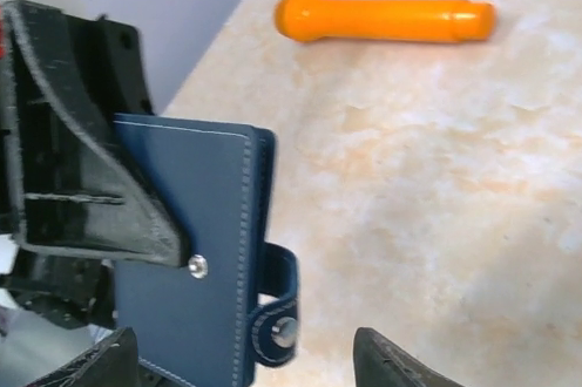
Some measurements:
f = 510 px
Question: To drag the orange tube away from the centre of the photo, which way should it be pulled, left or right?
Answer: right

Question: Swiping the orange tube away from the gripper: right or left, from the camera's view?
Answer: right

